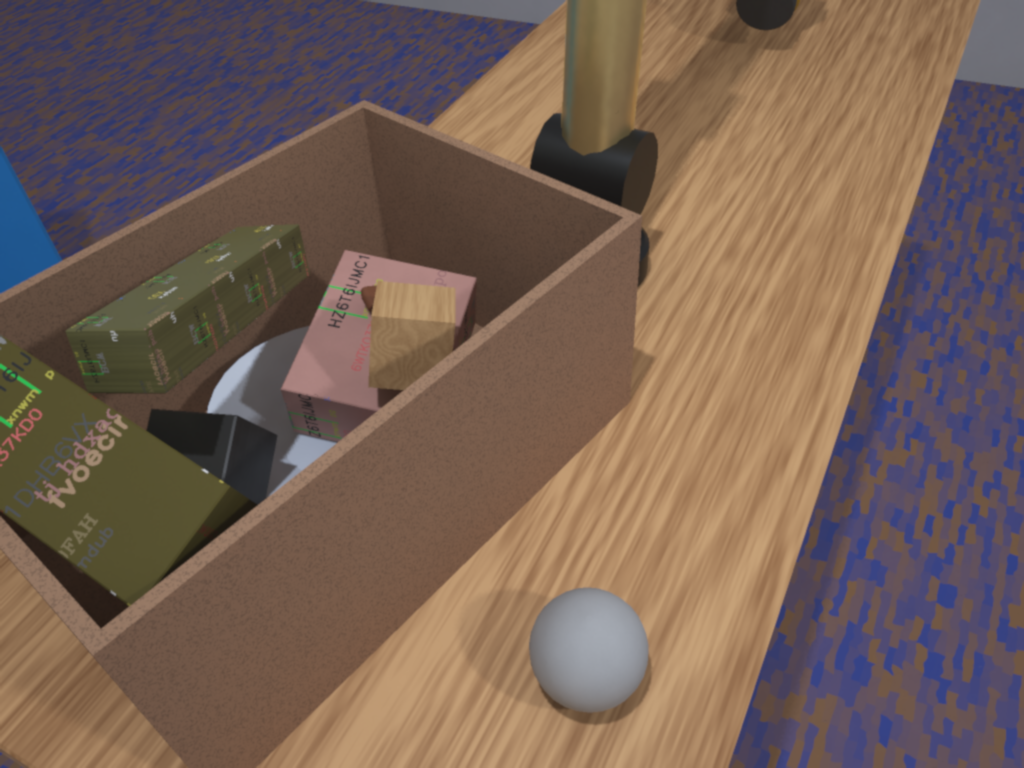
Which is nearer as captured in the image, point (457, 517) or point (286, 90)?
point (457, 517)

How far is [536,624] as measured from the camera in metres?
0.474

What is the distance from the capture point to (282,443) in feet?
1.964

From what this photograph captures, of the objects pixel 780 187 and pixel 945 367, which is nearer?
pixel 780 187

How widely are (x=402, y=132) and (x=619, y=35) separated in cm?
17.2

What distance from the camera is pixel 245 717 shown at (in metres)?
0.446

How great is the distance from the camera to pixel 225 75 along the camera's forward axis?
323.2cm

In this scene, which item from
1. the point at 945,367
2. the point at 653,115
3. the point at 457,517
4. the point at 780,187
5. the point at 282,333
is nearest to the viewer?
the point at 457,517

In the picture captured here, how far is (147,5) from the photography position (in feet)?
12.340

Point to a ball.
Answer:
(588, 649)

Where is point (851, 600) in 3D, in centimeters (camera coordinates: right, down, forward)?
(62.3, 39.7, 156.8)

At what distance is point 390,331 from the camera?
20.22 inches

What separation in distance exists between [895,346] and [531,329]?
1.775 meters

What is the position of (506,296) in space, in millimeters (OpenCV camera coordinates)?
(-4, -69, 670)

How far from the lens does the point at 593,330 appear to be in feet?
1.814

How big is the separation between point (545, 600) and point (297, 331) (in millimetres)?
290

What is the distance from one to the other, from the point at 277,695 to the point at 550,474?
0.234 m

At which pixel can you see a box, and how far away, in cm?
(187,311), 45.2 cm

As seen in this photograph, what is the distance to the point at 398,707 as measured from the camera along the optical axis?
496 mm
